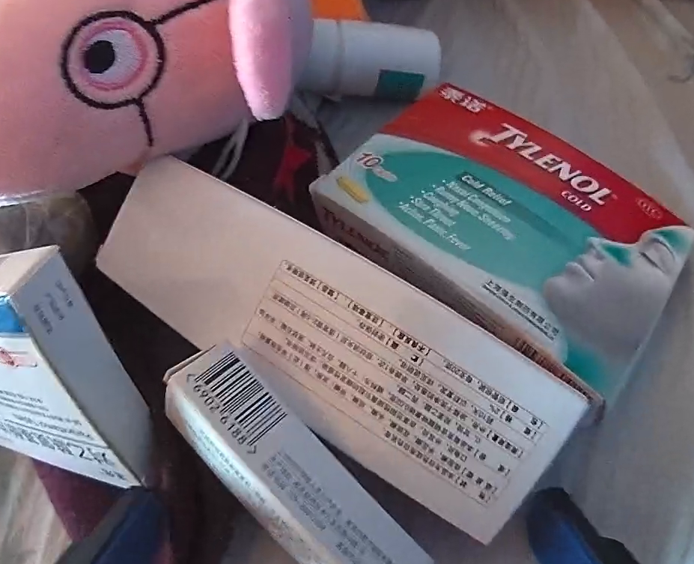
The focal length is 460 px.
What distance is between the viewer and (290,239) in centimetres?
11.0

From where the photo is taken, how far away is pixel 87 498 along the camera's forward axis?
0.11 metres

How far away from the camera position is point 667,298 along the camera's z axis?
11.0 cm

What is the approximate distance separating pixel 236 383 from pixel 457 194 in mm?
82

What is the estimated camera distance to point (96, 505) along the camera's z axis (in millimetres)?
111

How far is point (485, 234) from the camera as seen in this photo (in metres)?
0.12

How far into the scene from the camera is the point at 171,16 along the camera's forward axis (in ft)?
0.29

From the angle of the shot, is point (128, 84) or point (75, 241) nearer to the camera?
point (128, 84)

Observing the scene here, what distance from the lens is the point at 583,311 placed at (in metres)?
0.11

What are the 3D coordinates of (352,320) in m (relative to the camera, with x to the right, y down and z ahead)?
(0.001, 0.008, 0.103)

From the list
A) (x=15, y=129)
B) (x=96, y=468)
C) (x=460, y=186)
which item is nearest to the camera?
(x=15, y=129)

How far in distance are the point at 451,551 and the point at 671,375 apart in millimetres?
79

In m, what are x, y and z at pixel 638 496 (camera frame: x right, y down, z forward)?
(0.076, 0.052, 0.092)

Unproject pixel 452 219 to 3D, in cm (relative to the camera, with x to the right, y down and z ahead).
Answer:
(3.0, -1.8, 12.9)

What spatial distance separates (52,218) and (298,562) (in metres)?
0.12

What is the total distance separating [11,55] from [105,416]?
9.2 cm

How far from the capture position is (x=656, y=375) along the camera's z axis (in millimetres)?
107

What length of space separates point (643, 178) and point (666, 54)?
4.21 inches

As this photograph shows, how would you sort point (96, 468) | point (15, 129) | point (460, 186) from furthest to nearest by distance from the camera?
point (460, 186) > point (96, 468) > point (15, 129)

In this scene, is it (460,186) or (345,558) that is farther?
(460,186)

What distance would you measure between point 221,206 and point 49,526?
13.1 centimetres

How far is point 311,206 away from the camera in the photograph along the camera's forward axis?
0.470 feet

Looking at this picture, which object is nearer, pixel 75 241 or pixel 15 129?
pixel 15 129
